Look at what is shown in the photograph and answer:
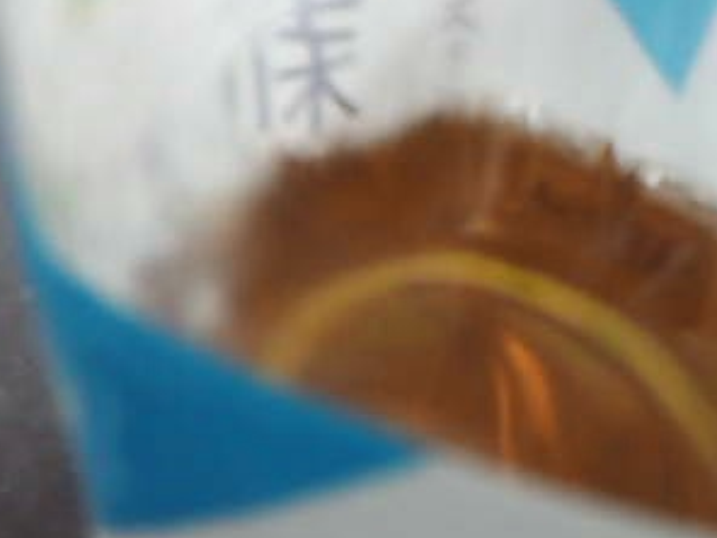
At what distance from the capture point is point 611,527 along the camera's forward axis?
129mm

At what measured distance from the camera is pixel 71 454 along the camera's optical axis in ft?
0.749

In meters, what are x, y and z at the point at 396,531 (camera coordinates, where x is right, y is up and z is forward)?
(0.005, -0.034, 0.141)

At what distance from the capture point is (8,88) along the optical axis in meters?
0.301

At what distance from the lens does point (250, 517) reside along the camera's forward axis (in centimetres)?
12.3

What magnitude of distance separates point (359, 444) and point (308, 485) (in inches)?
0.41

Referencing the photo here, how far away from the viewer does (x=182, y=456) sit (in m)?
0.226

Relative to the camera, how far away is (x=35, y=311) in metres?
0.247

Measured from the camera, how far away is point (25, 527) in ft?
0.730

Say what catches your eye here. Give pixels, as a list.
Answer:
- bottle [538,359]

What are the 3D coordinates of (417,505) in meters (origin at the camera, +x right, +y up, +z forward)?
(0.008, -0.031, 0.146)

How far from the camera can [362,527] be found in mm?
144
